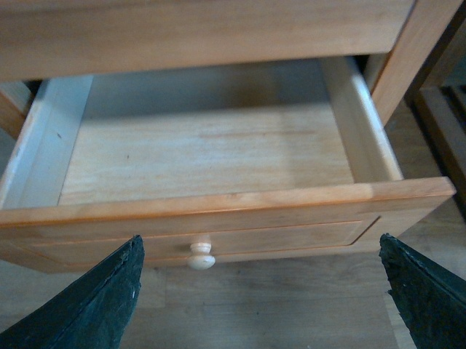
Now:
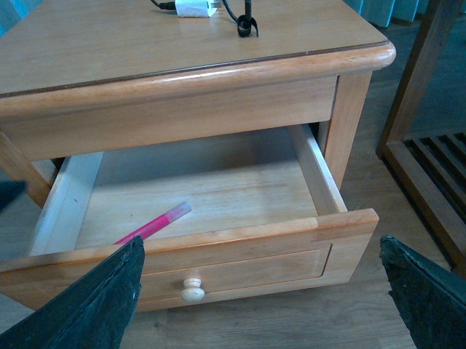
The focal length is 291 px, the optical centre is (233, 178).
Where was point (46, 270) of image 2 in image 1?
[18, 229]
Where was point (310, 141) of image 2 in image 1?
[355, 79]
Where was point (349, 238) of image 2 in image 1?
[405, 211]
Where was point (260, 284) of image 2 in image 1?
[279, 250]
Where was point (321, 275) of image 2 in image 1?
[351, 244]
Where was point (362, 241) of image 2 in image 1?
[419, 214]
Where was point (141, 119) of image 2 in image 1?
[139, 32]
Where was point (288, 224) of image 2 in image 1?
[333, 190]
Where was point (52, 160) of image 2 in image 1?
[25, 83]
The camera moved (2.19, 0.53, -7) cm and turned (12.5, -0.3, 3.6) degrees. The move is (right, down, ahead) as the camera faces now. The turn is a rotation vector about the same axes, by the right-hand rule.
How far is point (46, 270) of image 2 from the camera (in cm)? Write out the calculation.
In image 1: (18, 229)
Lens distortion: small
Corrected for the turn = (18, 229) rotated by (-12.5, 0.3, -3.6) degrees = (11, 313)
Shift in y = 313 - 270 = 43 px
Pixels from centre = 313 - 178 = 135 px
Depth = (focal length * move down - pixels from centre * move ahead) / shift = (291 * 0.53 - 135 * (-7)) / 43 = (154.23 - (-945)) / 43 = 1099.23 / 43 = 25.6 cm
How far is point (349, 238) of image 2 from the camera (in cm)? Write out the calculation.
In image 1: (405, 211)
Lens distortion: small
Corrected for the turn = (405, 211) rotated by (-12.5, 0.3, -3.6) degrees = (419, 266)
Shift in x = 419 - 349 = 70 px
Pixels from centre = 419 - 233 = 186 px
Depth = (focal length * move right - pixels from centre * move ahead) / shift = (291 * 2.19 - 186 * (-7)) / 70 = (637.29 - (-1302)) / 70 = 1939.29 / 70 = 27.7 cm
